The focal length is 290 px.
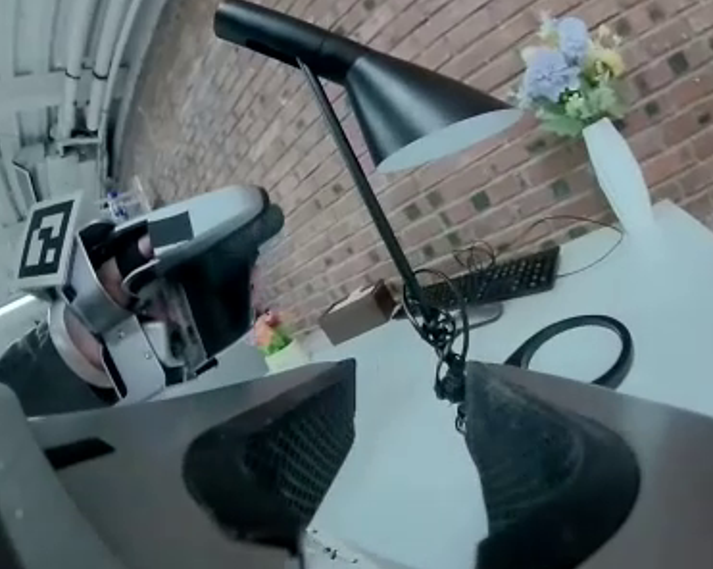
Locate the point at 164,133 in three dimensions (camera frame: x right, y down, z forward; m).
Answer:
(-1.055, -0.740, 1.309)

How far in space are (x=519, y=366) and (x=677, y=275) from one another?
9.29 inches

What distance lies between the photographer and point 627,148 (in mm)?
310

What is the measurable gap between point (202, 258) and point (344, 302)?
68.6cm

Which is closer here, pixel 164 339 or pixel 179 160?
pixel 164 339

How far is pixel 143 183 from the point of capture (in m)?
1.725

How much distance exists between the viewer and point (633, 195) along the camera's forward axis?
1.081 ft

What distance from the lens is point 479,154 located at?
57.0 centimetres

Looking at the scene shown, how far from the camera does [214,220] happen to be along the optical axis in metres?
0.175

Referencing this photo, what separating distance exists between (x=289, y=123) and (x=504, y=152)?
0.659 metres

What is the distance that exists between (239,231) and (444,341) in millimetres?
188

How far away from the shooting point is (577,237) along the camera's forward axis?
524 millimetres

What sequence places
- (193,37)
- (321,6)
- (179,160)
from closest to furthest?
1. (321,6)
2. (193,37)
3. (179,160)

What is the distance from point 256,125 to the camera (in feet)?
2.998

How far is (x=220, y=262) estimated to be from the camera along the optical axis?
0.662 feet

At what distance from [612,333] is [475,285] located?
351 mm

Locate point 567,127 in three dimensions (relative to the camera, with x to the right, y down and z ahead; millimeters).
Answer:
(346, -251, 352)

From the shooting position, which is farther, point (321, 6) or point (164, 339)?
point (321, 6)

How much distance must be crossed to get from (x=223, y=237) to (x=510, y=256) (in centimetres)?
65.0

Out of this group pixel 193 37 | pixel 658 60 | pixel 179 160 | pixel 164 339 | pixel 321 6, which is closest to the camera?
pixel 164 339

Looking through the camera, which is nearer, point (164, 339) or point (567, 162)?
point (164, 339)

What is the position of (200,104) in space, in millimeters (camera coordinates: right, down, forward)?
(-694, -722, 1042)

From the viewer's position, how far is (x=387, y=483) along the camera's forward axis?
314 millimetres
